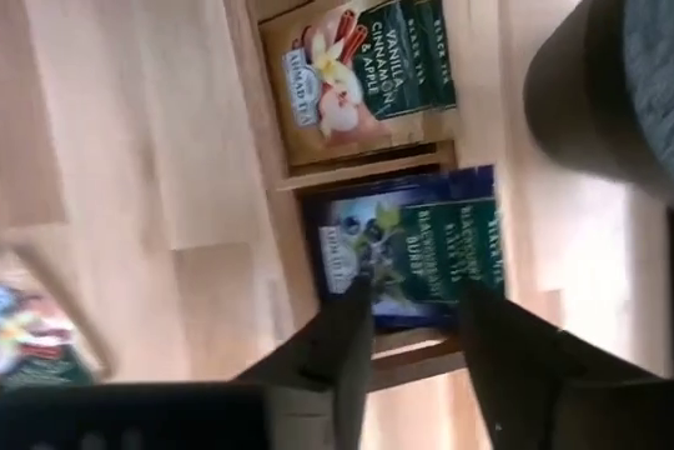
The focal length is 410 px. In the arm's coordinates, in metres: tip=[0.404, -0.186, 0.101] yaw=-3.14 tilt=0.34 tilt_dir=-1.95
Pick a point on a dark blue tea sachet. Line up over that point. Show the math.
Dark blue tea sachet: pixel (413, 251)
Where the gripper would land: (388, 262)
Offset right in the picture ≈ 0.009 m
Offset up in the picture ≈ 0.005 m
Picture right, in the arm's axes = (cos(yaw), sin(yaw)) = (cos(-3.14), sin(-3.14)) = (-1.000, -0.002)
Picture up, in the arm's axes = (-sin(yaw), cos(yaw)) = (0.002, -1.000)
Move = offset right × picture right + offset up × picture up = 0.009 × (-1.000, -0.002) + 0.005 × (0.002, -1.000) = (-0.009, -0.005) m
New position = tip + move = (0.404, -0.186) + (-0.009, -0.005) = (0.395, -0.191) m
Length of the move = √((-0.009)² + (-0.005)²) = 0.010 m
Already lined up (within 0.02 m)? 0.010 < 0.02, so yes
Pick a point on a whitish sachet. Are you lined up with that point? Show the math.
Whitish sachet: pixel (365, 75)
Where the gripper would land: (388, 262)
Offset right in the picture ≈ -0.012 m
Offset up in the picture ≈ 0.077 m
Picture right, in the arm's axes = (cos(yaw), sin(yaw)) = (cos(-3.14), sin(-3.14)) = (-1.000, -0.002)
Picture up, in the arm's axes = (-sin(yaw), cos(yaw)) = (0.002, -1.000)
Move = offset right × picture right + offset up × picture up = -0.012 × (-1.000, -0.002) + 0.077 × (0.002, -1.000) = (0.012, -0.077) m
New position = tip + move = (0.404, -0.186) + (0.012, -0.077) = (0.416, -0.263) m
Length of the move = √(0.012² + (-0.077)²) = 0.078 m
Lined up (within 0.02 m)? 0.078 ≥ 0.02, so no
